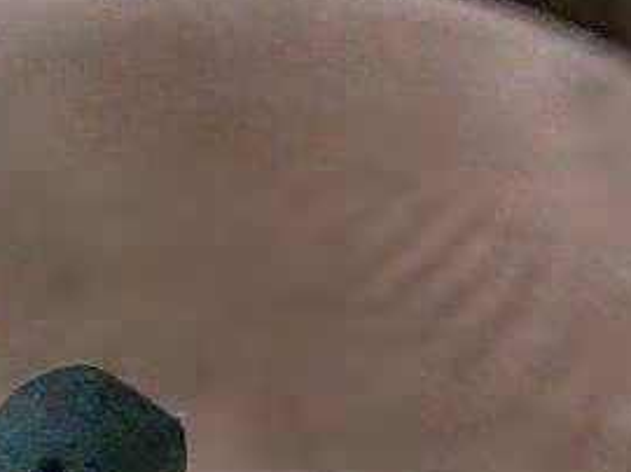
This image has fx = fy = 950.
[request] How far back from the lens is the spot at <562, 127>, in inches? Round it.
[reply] roughly 21 in
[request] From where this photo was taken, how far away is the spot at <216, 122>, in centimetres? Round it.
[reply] roughly 51 cm
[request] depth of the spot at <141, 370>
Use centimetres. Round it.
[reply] roughly 39 cm
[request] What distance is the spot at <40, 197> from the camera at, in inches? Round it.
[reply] roughly 18 in
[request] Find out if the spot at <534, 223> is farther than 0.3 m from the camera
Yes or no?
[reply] yes
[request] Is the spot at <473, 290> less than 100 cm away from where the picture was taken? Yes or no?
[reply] yes
